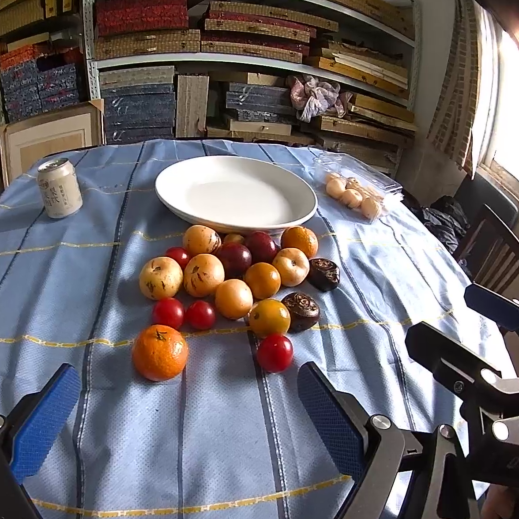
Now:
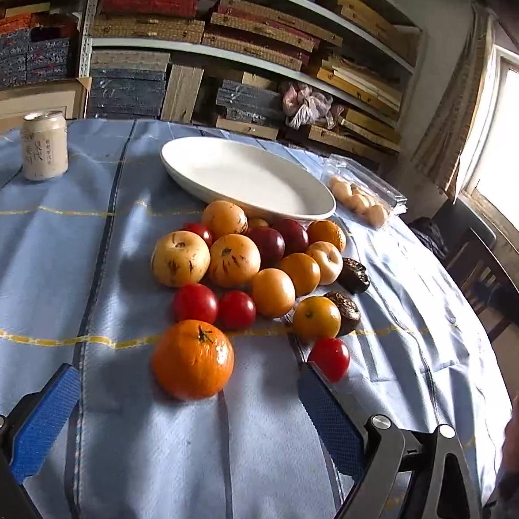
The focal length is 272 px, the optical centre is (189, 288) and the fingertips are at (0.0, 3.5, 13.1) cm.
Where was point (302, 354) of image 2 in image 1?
[256, 347]
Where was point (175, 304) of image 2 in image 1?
[153, 313]
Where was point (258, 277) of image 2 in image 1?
[219, 288]
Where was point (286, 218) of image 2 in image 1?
[256, 231]
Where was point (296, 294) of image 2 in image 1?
[254, 298]
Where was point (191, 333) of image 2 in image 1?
[152, 334]
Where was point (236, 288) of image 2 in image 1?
[203, 298]
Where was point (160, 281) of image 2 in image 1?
[146, 296]
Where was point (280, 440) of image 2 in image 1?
[228, 413]
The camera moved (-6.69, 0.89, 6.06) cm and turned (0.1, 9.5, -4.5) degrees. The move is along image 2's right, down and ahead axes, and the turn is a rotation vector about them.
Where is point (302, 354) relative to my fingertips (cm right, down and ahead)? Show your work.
In image 1: (256, 347)
Lens distortion: large, but it has little effect on this depth
Corrected for the turn = (256, 347) rotated by (-0.1, -9.5, 4.5) degrees = (205, 349)
Shift in x = 205 − 302 = -97 px
Pixels from centre = 205 − 189 = 16 px
Depth = (focal length × move right − pixels from centre × move ahead) ÷ shift = (272 × (-6.69) − 16 × 6.06) ÷ (-97) = (-1819.68 − 96.96) ÷ (-97) = -1916.64 ÷ (-97) = 19.8 cm
Right of the camera ≈ 9.0 cm
Down from the camera ≈ 5.2 cm
From the fingertips = (right, down, depth) − fingertips = (9.0, 5.2, 19.8) − (0.0, 3.5, 13.1) = (9.0, 1.7, 6.7) cm
Is that point where the fingertips would close? no
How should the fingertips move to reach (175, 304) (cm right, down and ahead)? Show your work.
In image 1: (153, 313)
Lens distortion: small
Corrected for the turn = (153, 313) rotated by (-0.1, -9.5, 4.5) degrees = (104, 310)
Shift in x = 104 − 175 = -71 px
Pixels from centre = 104 − 189 = -85 px
Depth = (focal length × move right − pixels from centre × move ahead) ÷ shift = (272 × (-6.69) − (-85) × 6.06) ÷ (-71) = (-1819.68 − (-515.1)) ÷ (-71) = -1304.58 ÷ (-71) = 18.4 cm
Right of the camera = (x − centre x) × depth ÷ focal length = (175 − 189) × 18.4 ÷ 272 = -0.9 cm
Down from the camera = (y − centre y) × depth ÷ focal length = (304 − 288) × 18.4 ÷ 272 = 1.1 cm
From the fingertips = (right, down, depth) − fingertips = (-0.9, 1.1, 18.4) − (0.0, 3.5, 13.1) = (-0.9, -2.4, 5.3) cm
Is that point where the fingertips would close? no
